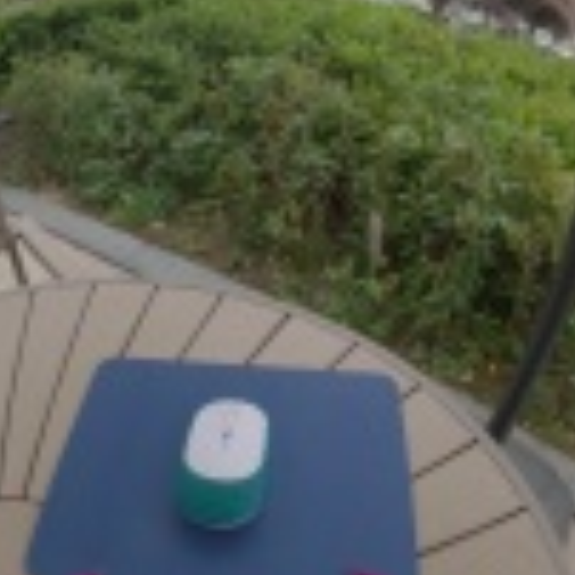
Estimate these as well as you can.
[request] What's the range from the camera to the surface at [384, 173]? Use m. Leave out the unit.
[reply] 1.56
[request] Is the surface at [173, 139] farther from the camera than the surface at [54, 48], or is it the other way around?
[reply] surface at [54, 48]
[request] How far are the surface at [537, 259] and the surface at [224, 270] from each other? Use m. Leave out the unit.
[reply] 1.08
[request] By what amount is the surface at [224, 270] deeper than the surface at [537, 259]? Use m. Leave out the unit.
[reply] 0.57
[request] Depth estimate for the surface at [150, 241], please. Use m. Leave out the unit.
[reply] 1.99
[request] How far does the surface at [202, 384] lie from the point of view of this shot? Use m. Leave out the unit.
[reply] 0.39
